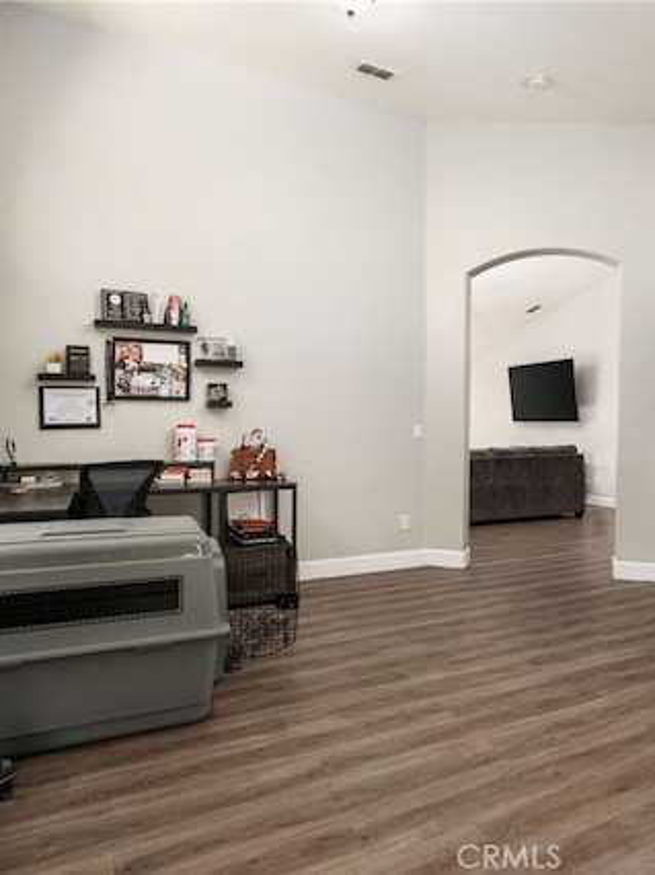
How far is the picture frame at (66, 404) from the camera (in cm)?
399.0
